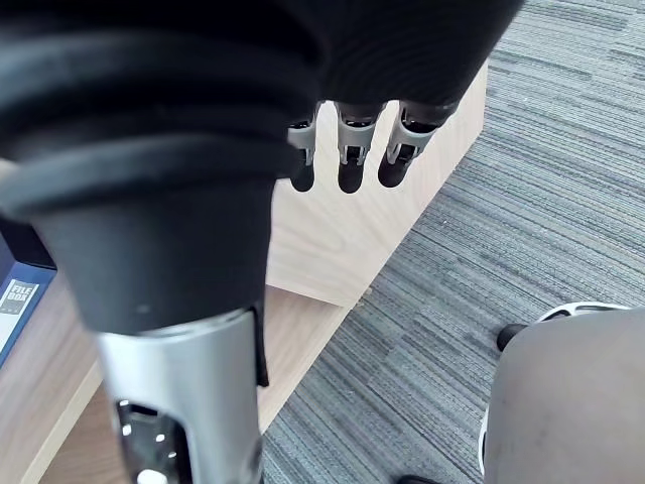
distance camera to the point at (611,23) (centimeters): 61.9
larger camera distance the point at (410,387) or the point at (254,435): point at (410,387)
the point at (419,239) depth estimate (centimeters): 66.6
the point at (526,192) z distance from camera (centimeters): 60.8
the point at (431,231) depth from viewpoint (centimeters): 66.1
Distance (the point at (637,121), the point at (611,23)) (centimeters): 24.9
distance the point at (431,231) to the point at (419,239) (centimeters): 3.0
